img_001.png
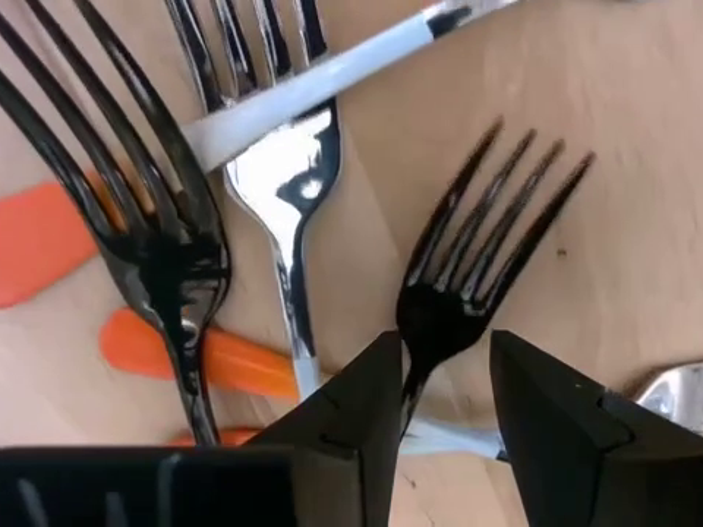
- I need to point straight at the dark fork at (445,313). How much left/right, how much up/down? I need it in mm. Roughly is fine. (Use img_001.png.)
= left by 2 and up by 8
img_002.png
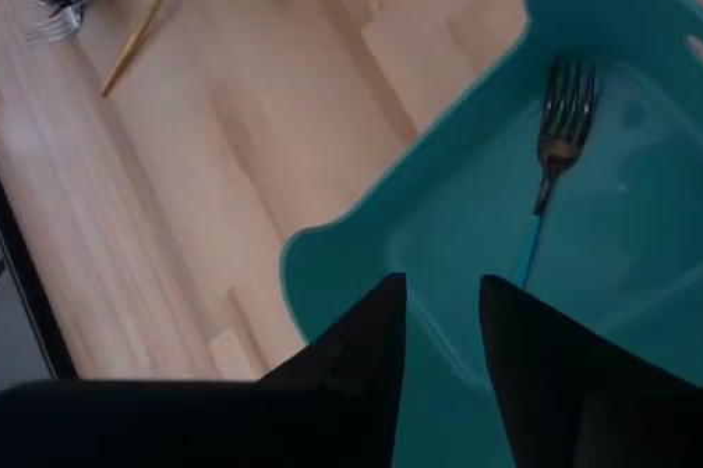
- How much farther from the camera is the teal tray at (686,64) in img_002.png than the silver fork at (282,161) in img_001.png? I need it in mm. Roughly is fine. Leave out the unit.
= 78
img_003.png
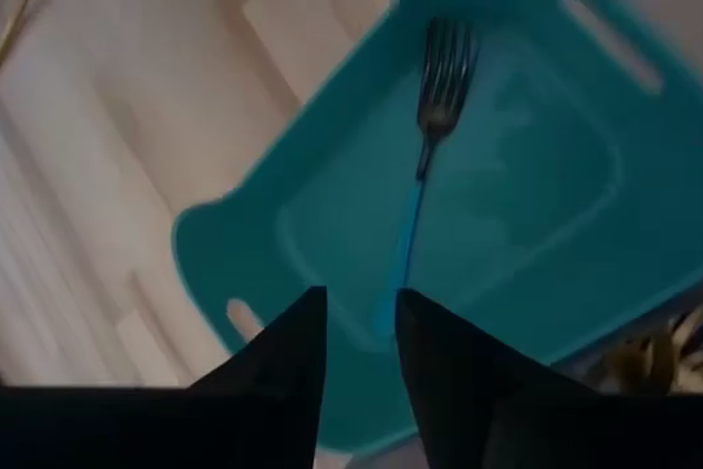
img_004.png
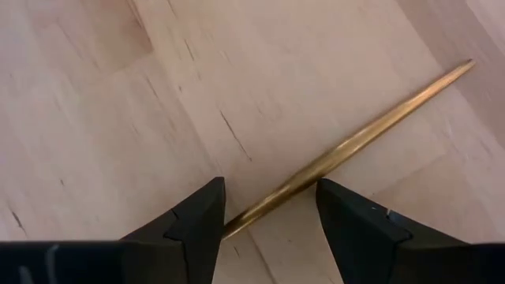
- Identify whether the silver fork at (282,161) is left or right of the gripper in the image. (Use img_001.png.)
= left
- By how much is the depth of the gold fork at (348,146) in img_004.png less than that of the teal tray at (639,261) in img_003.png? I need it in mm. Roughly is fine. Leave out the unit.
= 84
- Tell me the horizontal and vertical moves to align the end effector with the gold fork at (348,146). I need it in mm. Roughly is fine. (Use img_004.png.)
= right by 30 and up by 18
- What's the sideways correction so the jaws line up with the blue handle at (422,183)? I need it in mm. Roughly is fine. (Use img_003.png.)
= right by 40
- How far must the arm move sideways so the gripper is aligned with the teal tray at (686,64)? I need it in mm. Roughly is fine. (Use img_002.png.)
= right by 95
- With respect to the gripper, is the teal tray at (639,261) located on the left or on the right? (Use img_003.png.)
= right
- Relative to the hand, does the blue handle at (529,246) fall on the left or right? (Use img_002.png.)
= right
